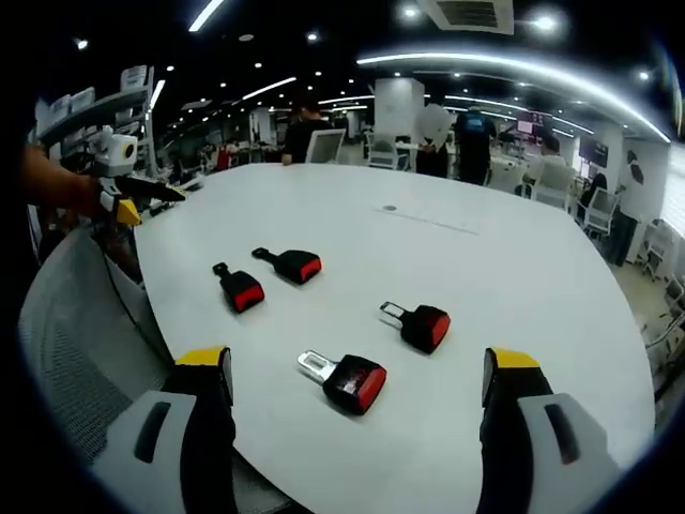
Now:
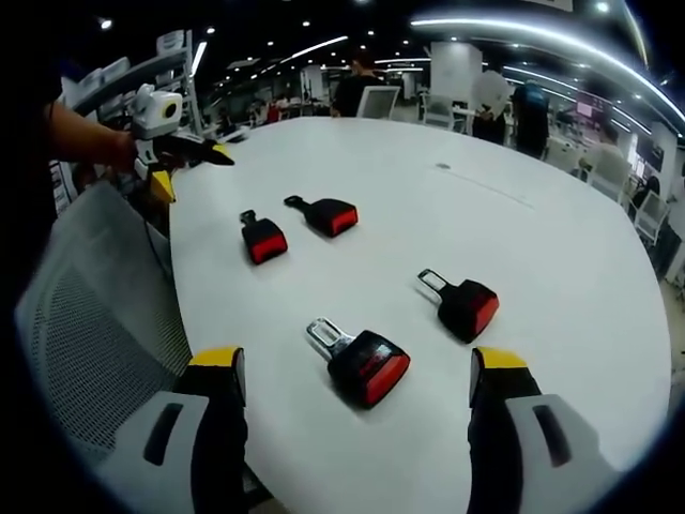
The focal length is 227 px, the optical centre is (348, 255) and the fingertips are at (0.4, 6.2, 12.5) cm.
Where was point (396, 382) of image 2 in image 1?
[379, 392]
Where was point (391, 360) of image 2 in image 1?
[372, 373]
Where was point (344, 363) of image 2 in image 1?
[334, 382]
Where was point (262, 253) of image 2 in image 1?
[243, 302]
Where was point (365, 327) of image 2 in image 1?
[345, 352]
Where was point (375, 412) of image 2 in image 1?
[366, 418]
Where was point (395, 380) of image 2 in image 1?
[378, 390]
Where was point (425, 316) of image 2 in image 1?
[391, 339]
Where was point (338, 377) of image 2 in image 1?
[332, 394]
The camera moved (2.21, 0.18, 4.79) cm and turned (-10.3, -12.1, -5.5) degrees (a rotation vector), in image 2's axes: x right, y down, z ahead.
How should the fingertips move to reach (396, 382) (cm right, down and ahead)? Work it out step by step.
In image 1: (379, 392)
Lens distortion: too large to triangulate
Depth by eye ≈ 15.1 cm
Right of the camera ≈ 3.7 cm
Down from the camera ≈ 9.7 cm
From the fingertips = (right, down, depth) - fingertips = (3.7, 9.7, 15.1) - (0.4, 6.2, 12.5) = (3.3, 3.5, 2.6) cm
If I closed now, would that point be between the fingertips? no
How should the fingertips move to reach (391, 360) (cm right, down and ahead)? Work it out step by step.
In image 1: (372, 373)
Lens distortion: too large to triangulate
Depth by eye ≈ 14.8 cm
Right of the camera ≈ 3.0 cm
Down from the camera ≈ 7.5 cm
From the fingertips = (right, down, depth) - fingertips = (3.0, 7.5, 14.8) - (0.4, 6.2, 12.5) = (2.6, 1.3, 2.3) cm
If I closed now, would that point be between the fingertips? no
